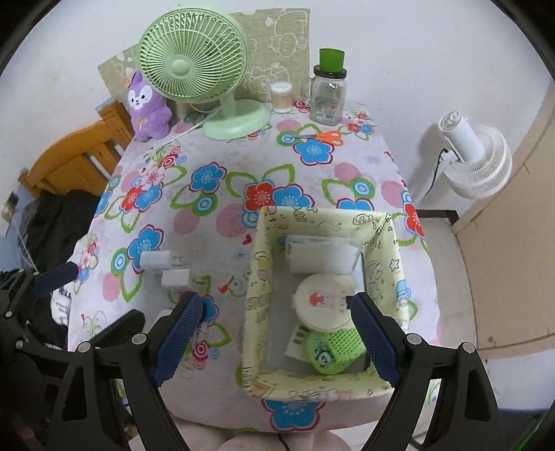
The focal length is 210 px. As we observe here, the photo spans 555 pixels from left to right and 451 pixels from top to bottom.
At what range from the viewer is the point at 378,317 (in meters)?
0.09

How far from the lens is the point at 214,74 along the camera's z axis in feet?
0.89

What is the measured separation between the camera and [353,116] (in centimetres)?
47.0

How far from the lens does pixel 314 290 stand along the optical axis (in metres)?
0.24

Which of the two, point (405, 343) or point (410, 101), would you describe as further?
point (410, 101)

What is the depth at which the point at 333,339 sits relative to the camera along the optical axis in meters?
0.22

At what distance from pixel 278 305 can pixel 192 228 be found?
0.640 ft

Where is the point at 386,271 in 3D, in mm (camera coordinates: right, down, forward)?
(122, 37, 211)

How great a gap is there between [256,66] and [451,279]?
141.0 centimetres

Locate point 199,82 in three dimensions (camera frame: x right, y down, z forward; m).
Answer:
(-0.133, -0.271, 0.282)

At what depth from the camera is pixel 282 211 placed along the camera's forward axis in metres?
0.23

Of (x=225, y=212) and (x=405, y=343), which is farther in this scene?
(x=225, y=212)

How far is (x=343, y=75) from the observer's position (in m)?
0.33

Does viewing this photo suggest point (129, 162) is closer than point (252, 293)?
No

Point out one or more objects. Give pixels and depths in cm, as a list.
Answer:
- fabric box [258, 264]: 21.1 cm

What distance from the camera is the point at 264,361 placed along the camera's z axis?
233 mm

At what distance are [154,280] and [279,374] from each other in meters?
0.24

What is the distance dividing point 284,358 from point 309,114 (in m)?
0.51
